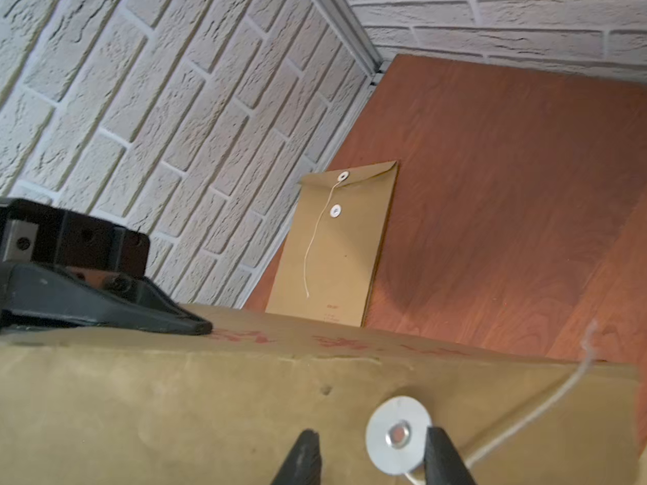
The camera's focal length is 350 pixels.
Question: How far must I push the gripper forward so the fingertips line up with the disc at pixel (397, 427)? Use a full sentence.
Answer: Ignoring sideways offset, the disc at pixel (397, 427) is ahead of the fingertips along the approach axis by 0.030 m.

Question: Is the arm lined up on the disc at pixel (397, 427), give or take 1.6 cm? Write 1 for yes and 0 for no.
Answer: 0

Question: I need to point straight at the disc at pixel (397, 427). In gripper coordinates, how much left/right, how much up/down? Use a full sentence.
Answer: To line the gripper up with the disc at pixel (397, 427) in its own frame, it should move 0.008 m right and 0.029 m down.

